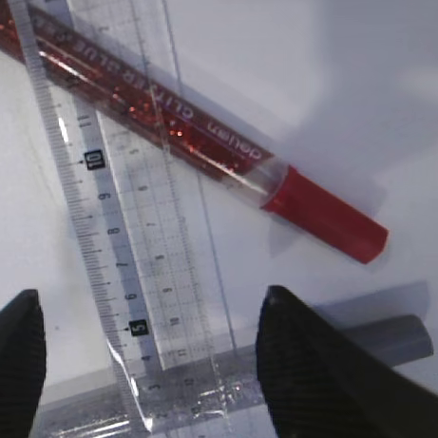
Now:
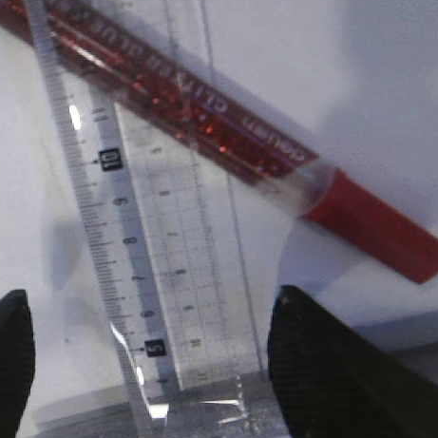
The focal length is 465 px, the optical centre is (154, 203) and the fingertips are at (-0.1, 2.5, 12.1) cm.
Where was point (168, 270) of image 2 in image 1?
[148, 257]
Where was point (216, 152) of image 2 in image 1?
[186, 152]
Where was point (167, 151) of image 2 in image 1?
[144, 152]
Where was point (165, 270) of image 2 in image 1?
[145, 256]
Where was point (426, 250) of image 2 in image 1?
[369, 234]
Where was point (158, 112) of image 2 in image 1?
[134, 119]
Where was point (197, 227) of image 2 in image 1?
[172, 218]
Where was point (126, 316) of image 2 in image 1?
[112, 300]
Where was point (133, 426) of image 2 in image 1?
[119, 402]
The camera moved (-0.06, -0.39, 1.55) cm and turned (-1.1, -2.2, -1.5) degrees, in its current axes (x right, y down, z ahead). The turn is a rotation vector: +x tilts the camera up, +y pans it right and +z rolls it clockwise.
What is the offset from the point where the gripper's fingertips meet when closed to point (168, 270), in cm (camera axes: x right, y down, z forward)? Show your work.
In image 1: (148, 257)
Lens distortion: small
With the camera's turn undone = (148, 257) rotated by (1.1, 2.2, 1.5) degrees = (165, 248)
Disparity in y = 248 - 270 = -22 px
Pixels from centre = 248 - 203 = 45 px
Depth = (focal length * move down - pixels from centre * move ahead) / disparity = (465 * (-0.39) - 45 * 1.55) / (-22) = (-181.35 - 69.75) / (-22) = -251.1 / (-22) = 11.4 cm
Right of the camera = (x - centre x) * depth / focal length = (168 - 154) * 11.4 / 465 = 0.3 cm
Down from the camera = (y - centre y) * depth / focal length = (270 - 203) * 11.4 / 465 = 1.6 cm
From the fingertips = (right, down, depth) - fingertips = (0.3, 1.6, 11.4) - (-0.1, 2.5, 12.1) = (0.4, -0.9, -0.7) cm
Between the fingers? maybe
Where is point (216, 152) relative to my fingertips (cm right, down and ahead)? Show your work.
In image 1: (186, 152)
Lens distortion: small
With the camera's turn undone = (186, 152) rotated by (1.1, 2.2, 1.5) degrees = (206, 144)
Disparity in x = 206 - 216 = -10 px
Pixels from centre = 206 - 154 = 52 px
Depth = (focal length * move right - pixels from centre * move ahead) / disparity = (465 * (-0.06) - 52 * 1.55) / (-10) = (-27.9 - 80.6) / (-10) = -108.5 / (-10) = 10.8 cm
Right of the camera = (x - centre x) * depth / focal length = (216 - 154) * 10.8 / 465 = 1.4 cm
Down from the camera = (y - centre y) * depth / focal length = (152 - 203) * 10.8 / 465 = -1.2 cm
From the fingertips = (right, down, depth) - fingertips = (1.4, -1.2, 10.8) - (-0.1, 2.5, 12.1) = (1.5, -3.7, -1.3) cm
Between the fingers? no
